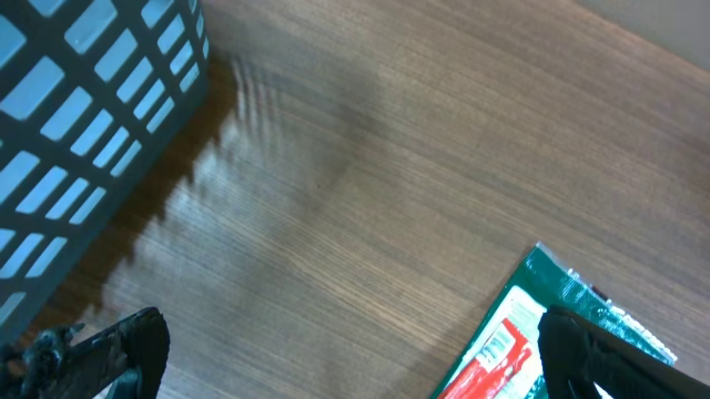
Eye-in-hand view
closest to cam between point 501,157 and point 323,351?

That would be point 323,351.

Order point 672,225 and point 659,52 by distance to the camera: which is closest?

Closer: point 672,225

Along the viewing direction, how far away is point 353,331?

Roughly 10.6 inches.

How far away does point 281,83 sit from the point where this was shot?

It's roughly 12.4 inches from the lens.

